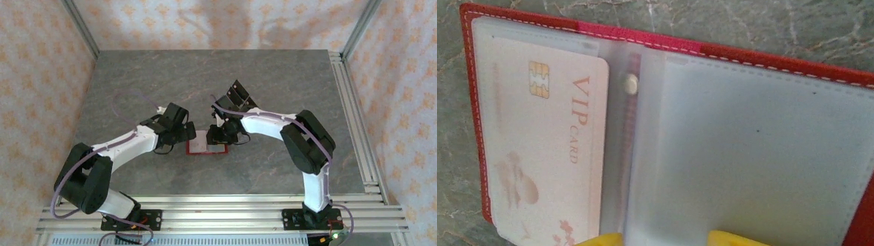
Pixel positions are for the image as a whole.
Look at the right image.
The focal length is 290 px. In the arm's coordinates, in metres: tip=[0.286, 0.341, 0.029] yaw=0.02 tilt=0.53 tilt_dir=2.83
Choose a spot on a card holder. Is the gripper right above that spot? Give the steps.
Card holder: at (861, 234)
Going straight down, the gripper lands at: (671, 236)
Offset right in the image ~ 0.051 m
Offset up in the image ~ 0.015 m
Image right, in the arm's axes = (cos(yaw), sin(yaw)) = (cos(0.02), sin(0.02)) = (1.000, 0.020)
Image up, in the arm's axes = (-sin(yaw), cos(yaw)) = (-0.020, 1.000)
Move = offset right * image right + offset up * image up = 0.051 * (1.000, 0.020) + 0.015 * (-0.020, 1.000) = (0.051, 0.016) m
Goal = tip + move = (0.286, 0.341) + (0.051, 0.016) = (0.337, 0.357) m
Length of the move = sqrt(0.051**2 + 0.016**2) = 0.053 m
Lined up (within 0.02 m)? 0.053 >= 0.02, so no
